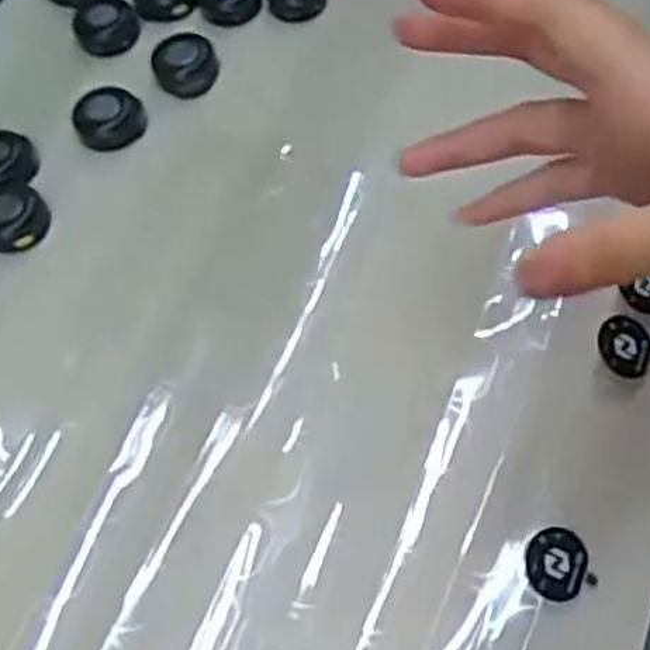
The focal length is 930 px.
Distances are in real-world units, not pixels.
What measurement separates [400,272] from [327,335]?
38 millimetres

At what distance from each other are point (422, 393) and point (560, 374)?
2.07 inches

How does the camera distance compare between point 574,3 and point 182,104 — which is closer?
point 574,3

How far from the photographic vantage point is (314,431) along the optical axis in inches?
13.71

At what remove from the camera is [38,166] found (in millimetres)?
424

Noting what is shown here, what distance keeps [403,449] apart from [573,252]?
0.136 metres

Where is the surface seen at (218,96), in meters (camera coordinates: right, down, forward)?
(-0.046, -0.102, 0.425)

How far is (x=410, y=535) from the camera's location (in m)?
0.319

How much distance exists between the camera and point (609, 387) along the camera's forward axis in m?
0.340

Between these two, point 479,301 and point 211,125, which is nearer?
point 479,301

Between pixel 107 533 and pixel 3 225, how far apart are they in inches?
5.70

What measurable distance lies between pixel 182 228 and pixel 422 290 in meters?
0.112

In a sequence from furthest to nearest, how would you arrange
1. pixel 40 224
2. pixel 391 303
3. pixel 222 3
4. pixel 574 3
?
1. pixel 222 3
2. pixel 40 224
3. pixel 391 303
4. pixel 574 3

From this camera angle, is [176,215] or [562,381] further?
[176,215]

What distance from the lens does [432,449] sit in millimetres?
332

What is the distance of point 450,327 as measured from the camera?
1.150 feet

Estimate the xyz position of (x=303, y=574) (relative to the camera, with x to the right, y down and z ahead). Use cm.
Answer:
(-0.7, 8.7, 32.4)

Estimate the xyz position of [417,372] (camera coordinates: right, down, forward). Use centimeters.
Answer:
(3.5, 1.8, 35.0)

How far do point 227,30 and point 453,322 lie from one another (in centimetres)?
19.3

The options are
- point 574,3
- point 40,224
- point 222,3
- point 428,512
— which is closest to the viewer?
point 574,3

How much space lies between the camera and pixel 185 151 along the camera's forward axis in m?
0.423

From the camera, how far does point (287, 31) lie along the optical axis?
44.9 centimetres

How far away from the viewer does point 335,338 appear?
1.195 feet
